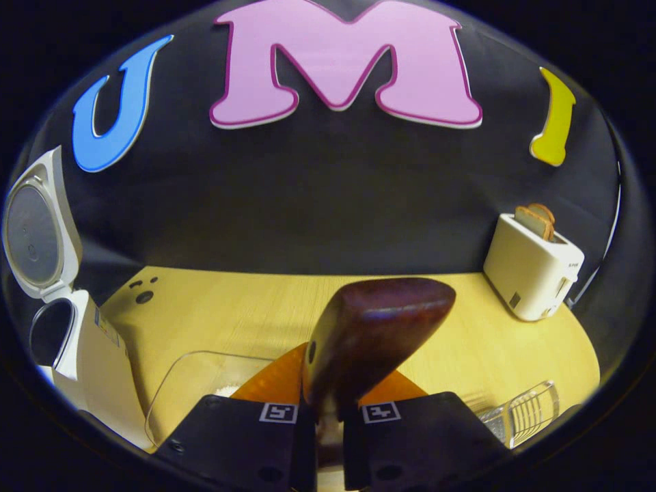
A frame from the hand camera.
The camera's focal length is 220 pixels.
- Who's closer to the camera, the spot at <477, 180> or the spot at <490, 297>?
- the spot at <477, 180>
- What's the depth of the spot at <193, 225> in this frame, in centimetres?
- 35.9 cm
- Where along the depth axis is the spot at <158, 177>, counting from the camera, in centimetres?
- 27.1 cm
